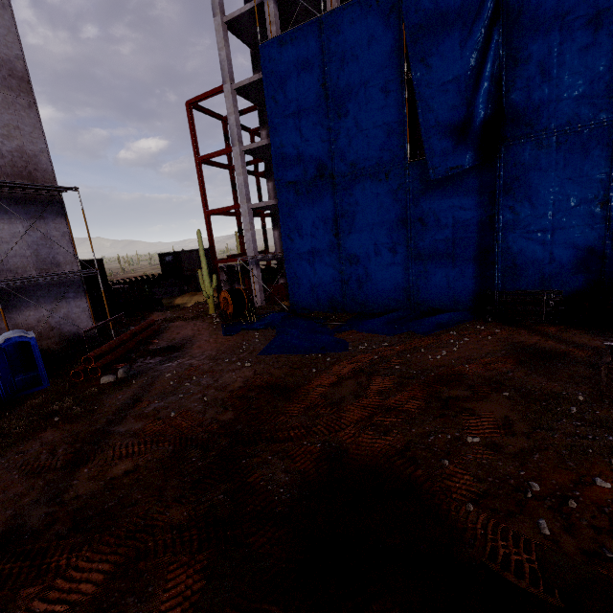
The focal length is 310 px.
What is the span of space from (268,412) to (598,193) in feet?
52.4

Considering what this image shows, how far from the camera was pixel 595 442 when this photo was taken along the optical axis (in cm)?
626

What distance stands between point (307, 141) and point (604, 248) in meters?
15.3

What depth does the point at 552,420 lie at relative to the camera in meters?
7.04

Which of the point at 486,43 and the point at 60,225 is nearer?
the point at 486,43

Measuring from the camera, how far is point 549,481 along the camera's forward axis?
546 centimetres

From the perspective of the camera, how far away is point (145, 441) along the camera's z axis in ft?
26.4

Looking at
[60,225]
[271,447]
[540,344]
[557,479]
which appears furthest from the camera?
[60,225]

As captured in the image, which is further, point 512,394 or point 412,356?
point 412,356

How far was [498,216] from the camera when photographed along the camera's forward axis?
47.9 ft

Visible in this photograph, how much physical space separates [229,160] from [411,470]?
92.2ft

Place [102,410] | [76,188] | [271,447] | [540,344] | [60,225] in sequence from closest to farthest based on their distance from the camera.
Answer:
1. [271,447]
2. [102,410]
3. [540,344]
4. [76,188]
5. [60,225]

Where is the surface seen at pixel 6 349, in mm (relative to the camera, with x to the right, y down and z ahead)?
(-11994, 1702, 12242)

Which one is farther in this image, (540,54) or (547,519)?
(540,54)

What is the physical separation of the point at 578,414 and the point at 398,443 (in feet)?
14.2

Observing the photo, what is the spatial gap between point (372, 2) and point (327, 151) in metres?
6.78

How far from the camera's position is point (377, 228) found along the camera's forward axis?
56.4 feet

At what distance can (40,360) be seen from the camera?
12219 millimetres

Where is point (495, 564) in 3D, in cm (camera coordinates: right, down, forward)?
(260, 354, 421)

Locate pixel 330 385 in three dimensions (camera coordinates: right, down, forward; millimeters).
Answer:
(793, 2566, 9953)

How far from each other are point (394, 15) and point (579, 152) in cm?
1052

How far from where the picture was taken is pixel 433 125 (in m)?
14.6

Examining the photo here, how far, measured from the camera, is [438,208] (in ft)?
51.3
